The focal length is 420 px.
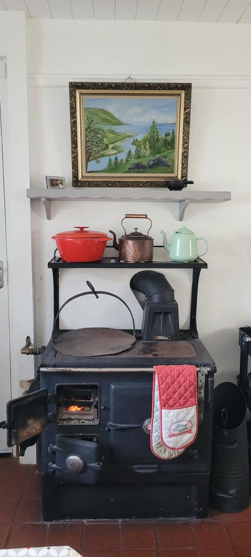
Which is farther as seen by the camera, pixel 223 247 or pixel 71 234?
pixel 223 247

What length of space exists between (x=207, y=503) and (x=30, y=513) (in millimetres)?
803

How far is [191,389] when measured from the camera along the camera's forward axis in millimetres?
1745

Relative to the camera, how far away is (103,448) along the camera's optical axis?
1.81m

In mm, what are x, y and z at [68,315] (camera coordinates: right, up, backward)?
(-299, -195, -2207)

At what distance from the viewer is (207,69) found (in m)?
2.03

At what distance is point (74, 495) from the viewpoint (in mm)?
1857

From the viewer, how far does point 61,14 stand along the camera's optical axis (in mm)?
1939

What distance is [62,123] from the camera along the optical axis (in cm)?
205

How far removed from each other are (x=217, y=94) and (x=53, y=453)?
184 cm

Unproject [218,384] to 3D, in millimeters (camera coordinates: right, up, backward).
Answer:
(509, -583, -2299)

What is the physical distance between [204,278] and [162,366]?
2.13ft

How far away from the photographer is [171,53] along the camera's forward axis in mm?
2018

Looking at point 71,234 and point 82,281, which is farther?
point 82,281

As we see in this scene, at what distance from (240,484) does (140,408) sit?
2.07ft

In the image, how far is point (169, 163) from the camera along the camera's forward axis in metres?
2.06

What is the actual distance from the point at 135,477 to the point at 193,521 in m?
0.33

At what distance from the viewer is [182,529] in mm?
1814

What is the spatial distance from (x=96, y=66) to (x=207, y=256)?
1.08m

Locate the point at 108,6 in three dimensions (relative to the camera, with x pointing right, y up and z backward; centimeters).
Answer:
(-7, 121, -186)
